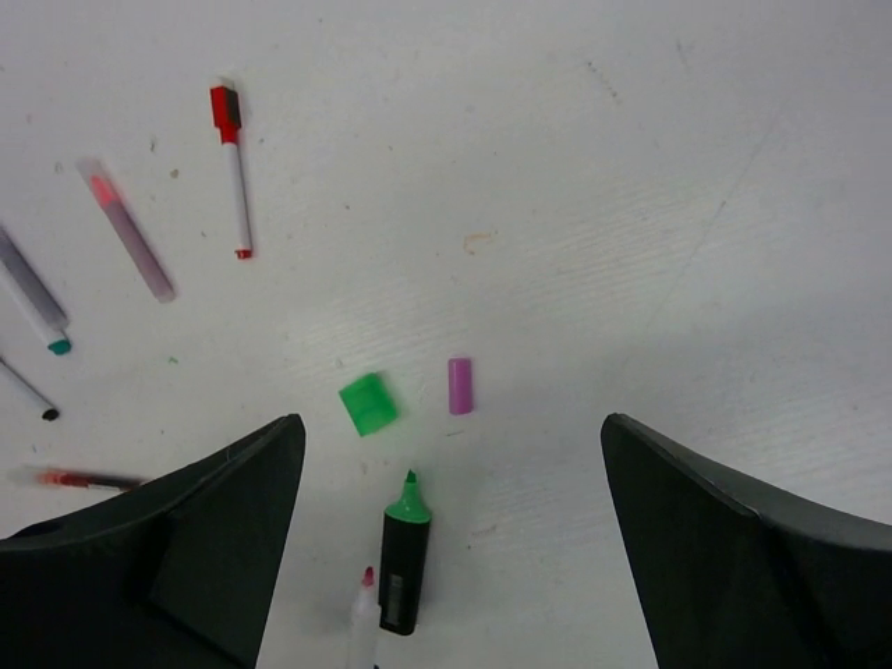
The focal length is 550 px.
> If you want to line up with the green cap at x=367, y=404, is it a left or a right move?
left
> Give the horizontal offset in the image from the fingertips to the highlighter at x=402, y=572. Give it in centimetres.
left 3.0cm
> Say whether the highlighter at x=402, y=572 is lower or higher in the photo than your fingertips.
lower
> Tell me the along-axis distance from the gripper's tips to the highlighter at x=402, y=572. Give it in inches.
approx. 0.7in
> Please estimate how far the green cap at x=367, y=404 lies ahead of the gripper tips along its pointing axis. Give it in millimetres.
approx. 93mm
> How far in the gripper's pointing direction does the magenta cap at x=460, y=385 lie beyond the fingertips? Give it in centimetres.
approx. 9.4cm
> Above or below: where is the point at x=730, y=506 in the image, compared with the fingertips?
below
